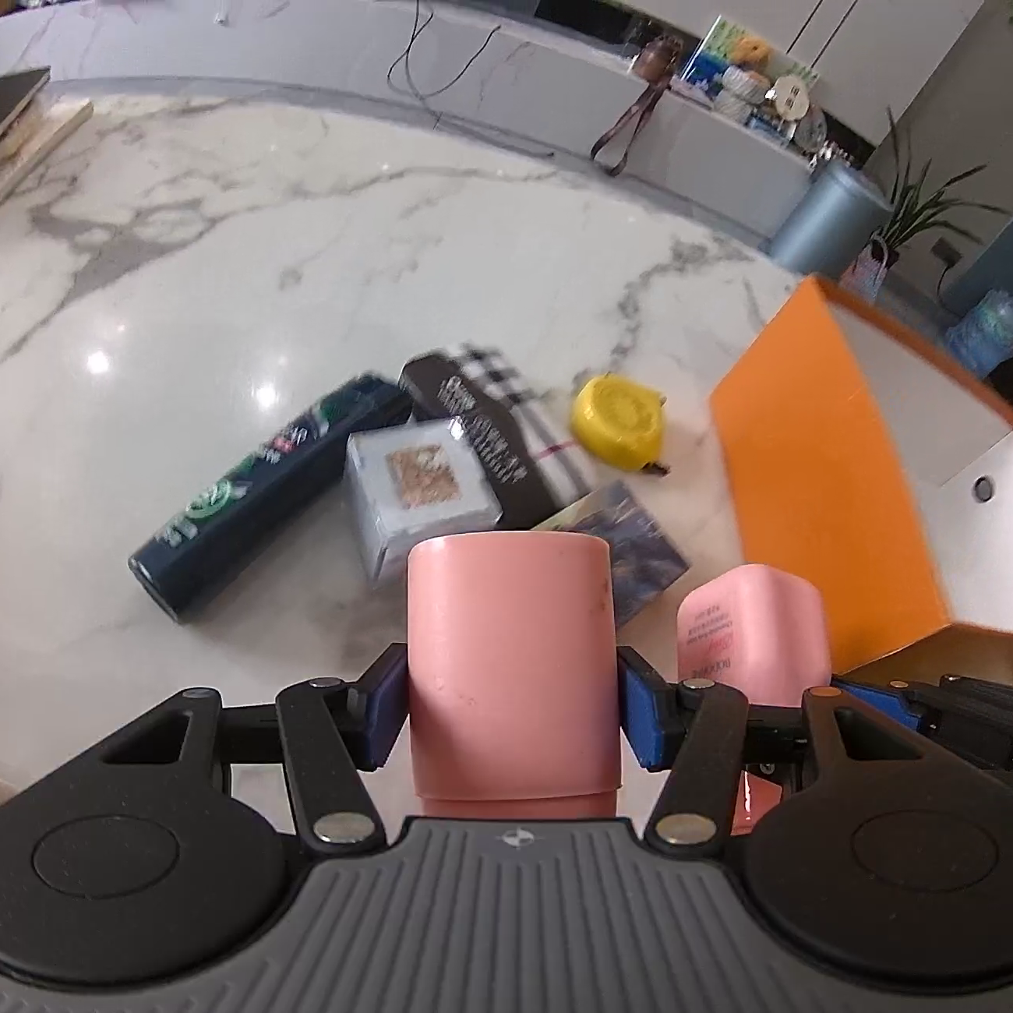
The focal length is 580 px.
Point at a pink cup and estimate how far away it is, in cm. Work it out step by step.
Pixel: (511, 663)
Opposite edges: (408, 679), (617, 673)
Apparent size = √((617 − 408)² + (679 − 673)²) = 209 px
True size ≈ 4.7 cm
Distance from the camera = focal length × true size / apparent size = 580 × 4.7 / 209 = 13.0 cm
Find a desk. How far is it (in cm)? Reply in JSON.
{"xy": [203, 273], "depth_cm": 29.1}
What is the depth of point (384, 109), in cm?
129.1
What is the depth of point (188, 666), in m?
0.195
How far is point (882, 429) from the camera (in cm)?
22.6
